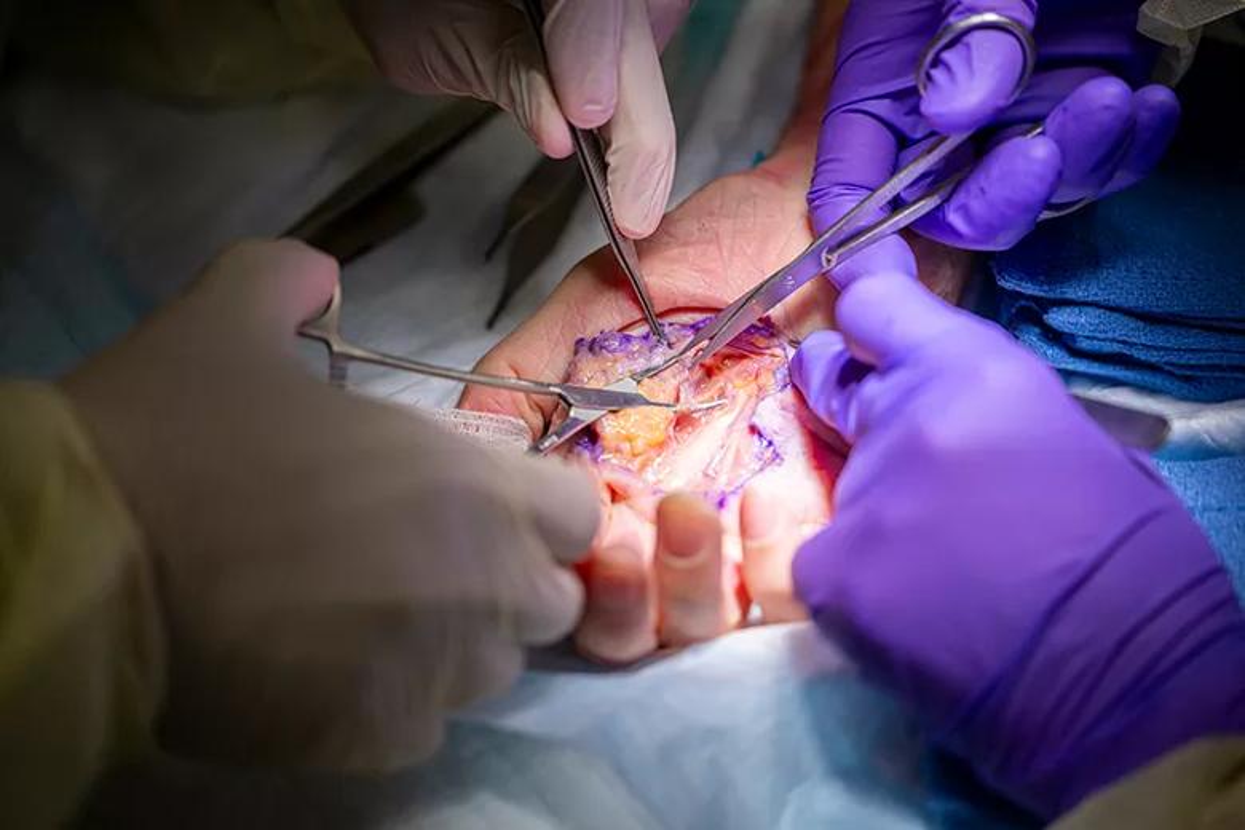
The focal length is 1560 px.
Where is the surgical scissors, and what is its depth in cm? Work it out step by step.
Position in the image: (519, 385)
Endpoints: (299, 331), (704, 407)
Apparent span = √((704 − 299)² + (407 − 331)²) = 412 px
Real span ≈ 12.0 cm
Depth = focal length × real span ÷ apparent span = 1560 × 12.0 ÷ 412 = 45.4 cm
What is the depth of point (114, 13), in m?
0.591
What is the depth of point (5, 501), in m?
0.343
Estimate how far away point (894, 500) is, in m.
0.406
